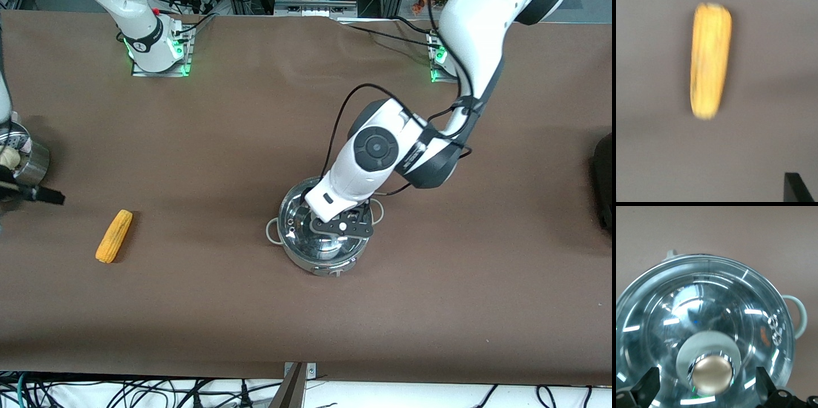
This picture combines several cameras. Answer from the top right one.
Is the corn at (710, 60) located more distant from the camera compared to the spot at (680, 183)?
No.

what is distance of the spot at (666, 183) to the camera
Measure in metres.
0.498 metres.

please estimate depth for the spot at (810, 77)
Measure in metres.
0.430 metres.

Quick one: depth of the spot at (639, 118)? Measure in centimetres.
45.7 centimetres.

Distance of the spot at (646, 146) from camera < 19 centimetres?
No.

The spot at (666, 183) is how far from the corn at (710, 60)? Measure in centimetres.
23.9 centimetres.

